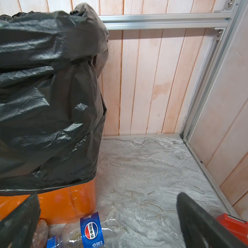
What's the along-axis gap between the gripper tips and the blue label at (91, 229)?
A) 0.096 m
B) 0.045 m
A
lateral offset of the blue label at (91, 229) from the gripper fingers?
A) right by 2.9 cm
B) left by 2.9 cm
B
